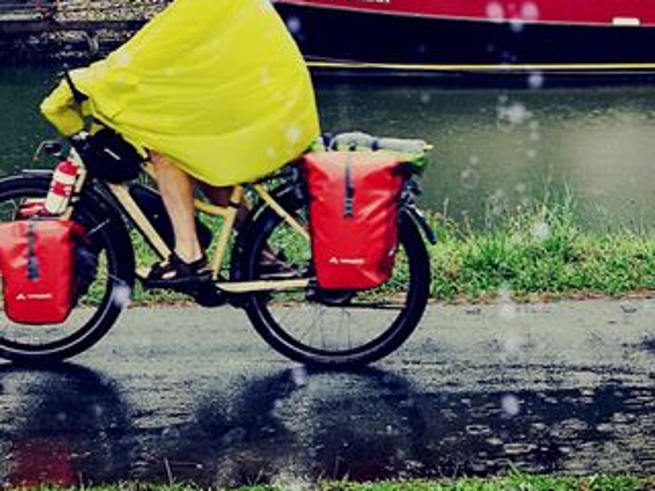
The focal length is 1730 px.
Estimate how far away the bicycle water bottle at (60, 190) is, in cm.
685.9
